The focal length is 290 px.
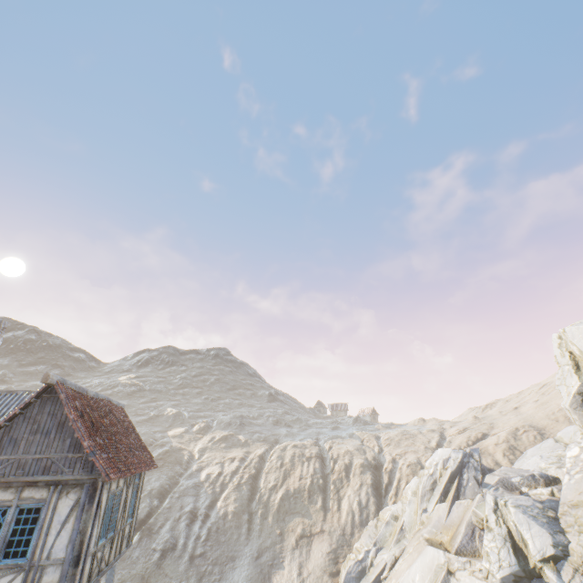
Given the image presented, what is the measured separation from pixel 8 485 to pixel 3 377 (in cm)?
9257

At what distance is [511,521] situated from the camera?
18609 mm

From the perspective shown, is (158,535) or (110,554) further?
(158,535)

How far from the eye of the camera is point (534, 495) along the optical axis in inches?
808

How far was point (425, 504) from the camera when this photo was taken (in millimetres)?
26062

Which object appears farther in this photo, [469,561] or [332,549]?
[332,549]

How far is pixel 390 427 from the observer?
65.0 metres

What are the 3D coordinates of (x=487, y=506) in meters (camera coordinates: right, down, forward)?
(13.65, 14.91, 20.27)

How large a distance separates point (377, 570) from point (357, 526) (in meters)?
6.92

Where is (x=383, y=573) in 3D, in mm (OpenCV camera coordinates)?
(7414, 22608, 23375)

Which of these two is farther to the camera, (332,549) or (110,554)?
(332,549)

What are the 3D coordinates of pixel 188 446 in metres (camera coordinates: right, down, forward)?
(-17.88, 26.86, 50.41)

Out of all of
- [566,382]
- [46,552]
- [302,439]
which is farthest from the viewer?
[302,439]

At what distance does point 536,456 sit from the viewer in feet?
88.5

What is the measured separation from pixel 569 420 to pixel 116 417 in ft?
175

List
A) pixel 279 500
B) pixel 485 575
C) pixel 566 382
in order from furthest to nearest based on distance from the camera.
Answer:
pixel 279 500, pixel 566 382, pixel 485 575

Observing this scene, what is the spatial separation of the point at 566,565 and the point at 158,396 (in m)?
81.6

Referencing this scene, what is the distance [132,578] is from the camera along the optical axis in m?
24.7

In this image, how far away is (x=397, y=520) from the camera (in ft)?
92.5

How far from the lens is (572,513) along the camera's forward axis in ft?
57.9

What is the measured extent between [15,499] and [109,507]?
9.17 ft

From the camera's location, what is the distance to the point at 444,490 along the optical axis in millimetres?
25406

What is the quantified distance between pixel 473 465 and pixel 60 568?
29092 mm
